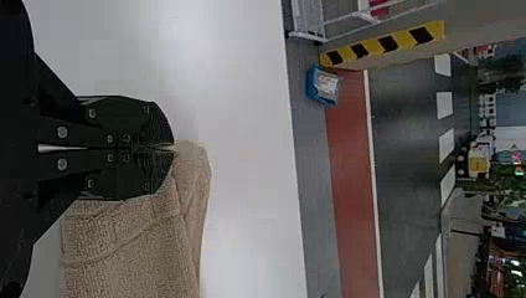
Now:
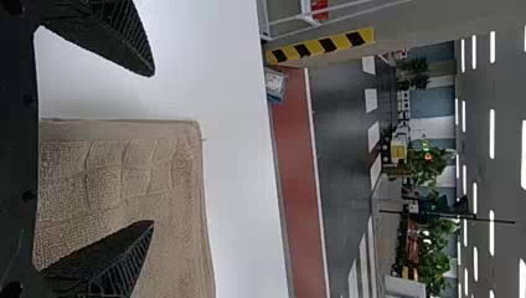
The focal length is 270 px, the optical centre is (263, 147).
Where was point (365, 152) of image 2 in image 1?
[434, 163]
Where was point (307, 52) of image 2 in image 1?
[364, 53]
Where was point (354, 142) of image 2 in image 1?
[421, 151]
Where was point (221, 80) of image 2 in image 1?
[229, 74]
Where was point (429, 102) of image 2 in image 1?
[522, 107]
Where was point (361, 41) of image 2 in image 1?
[428, 37]
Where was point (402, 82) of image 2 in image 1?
[487, 84]
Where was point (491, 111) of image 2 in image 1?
out of view
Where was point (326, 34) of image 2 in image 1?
[387, 31]
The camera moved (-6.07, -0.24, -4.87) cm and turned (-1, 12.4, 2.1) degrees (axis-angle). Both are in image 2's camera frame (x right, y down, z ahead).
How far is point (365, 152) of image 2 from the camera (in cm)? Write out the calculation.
Match in image 1: (434, 163)
Lens distortion: small
Without the rotation = (434, 163) rotated by (1, -12.4, -2.1) degrees = (361, 152)
Parallax in x = 361 - 365 = -4 px, too small to triangulate
Depth by eye ≈ 603.6 cm
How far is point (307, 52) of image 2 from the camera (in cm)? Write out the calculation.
Match in image 1: (364, 53)
Lens distortion: small
Without the rotation = (364, 53) rotated by (1, -12.4, -2.1) degrees = (299, 50)
Parallax in x = 299 - 307 = -8 px, too small to triangulate
Depth by eye ≈ 197.3 cm
